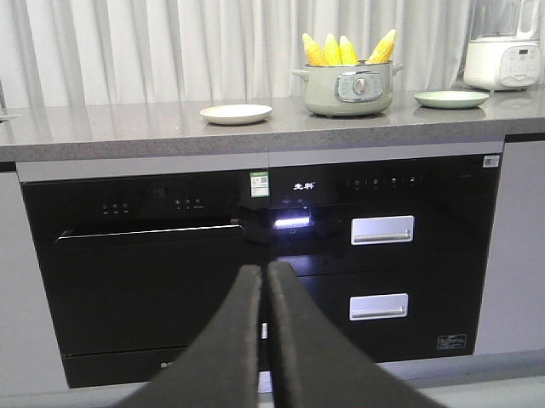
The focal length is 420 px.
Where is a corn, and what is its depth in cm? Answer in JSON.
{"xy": [312, 50], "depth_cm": 113.1}
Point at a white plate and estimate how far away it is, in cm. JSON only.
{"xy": [258, 114], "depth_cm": 108.0}
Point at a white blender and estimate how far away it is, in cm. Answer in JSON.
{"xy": [504, 54], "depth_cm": 138.3}
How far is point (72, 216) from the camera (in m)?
1.025
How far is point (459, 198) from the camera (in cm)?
109.5
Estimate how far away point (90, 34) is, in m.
1.492
